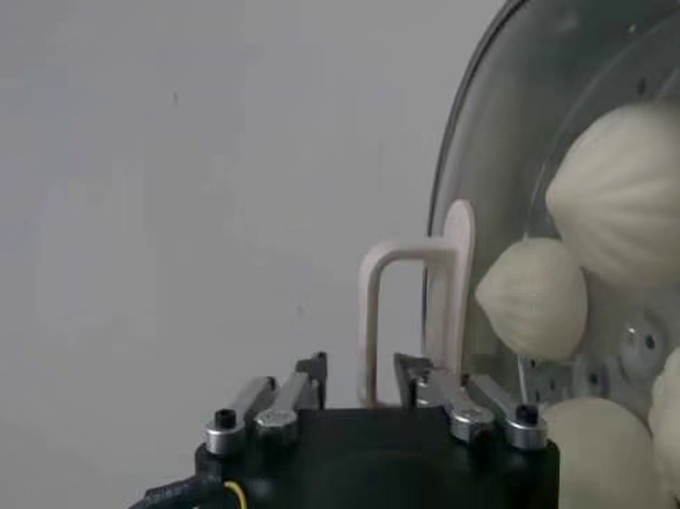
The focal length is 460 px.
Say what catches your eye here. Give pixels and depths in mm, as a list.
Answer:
- steamed baozi [646, 194]: 168 mm

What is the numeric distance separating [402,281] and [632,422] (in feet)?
1.042

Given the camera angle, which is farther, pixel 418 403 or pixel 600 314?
pixel 600 314

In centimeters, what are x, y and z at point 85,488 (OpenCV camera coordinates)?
(-30.3, 27.8, 53.1)

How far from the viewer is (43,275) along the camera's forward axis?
489 millimetres

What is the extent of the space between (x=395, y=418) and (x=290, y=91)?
39.0cm

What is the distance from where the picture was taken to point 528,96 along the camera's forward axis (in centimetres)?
25.1

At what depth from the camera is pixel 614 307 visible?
0.232 meters

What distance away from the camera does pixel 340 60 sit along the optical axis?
0.471 meters

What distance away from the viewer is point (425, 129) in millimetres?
485

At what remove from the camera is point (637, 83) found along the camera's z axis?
20.8 cm

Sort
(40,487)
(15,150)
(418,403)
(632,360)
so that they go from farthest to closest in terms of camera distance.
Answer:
(40,487) > (15,150) > (632,360) > (418,403)

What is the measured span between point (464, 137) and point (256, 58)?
0.274m

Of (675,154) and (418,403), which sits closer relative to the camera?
(675,154)

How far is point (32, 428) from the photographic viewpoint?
20.26 inches

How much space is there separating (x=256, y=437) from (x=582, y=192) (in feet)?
0.520

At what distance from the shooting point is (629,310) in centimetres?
22.1

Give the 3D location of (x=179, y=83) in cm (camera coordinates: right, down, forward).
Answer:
(-16.4, -17.5, 46.4)
